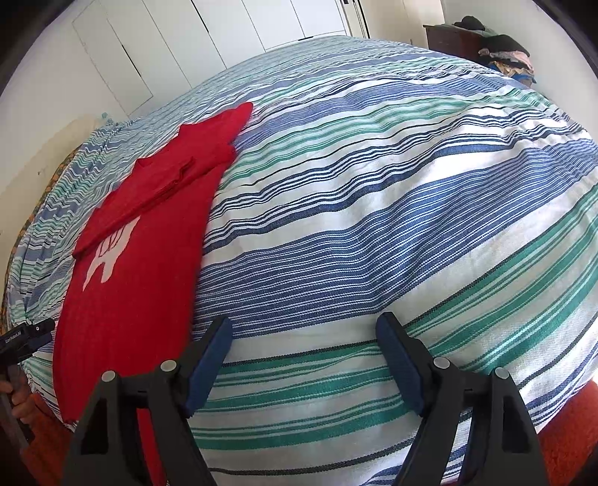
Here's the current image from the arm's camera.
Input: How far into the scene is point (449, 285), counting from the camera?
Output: 84 millimetres from the camera.
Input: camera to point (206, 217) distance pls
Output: Approximately 170 millimetres.
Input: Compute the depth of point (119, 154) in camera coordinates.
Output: About 703 millimetres.
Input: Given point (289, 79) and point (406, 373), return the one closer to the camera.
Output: Should be point (406, 373).
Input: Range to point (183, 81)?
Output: Somewhere near 1497 millimetres.
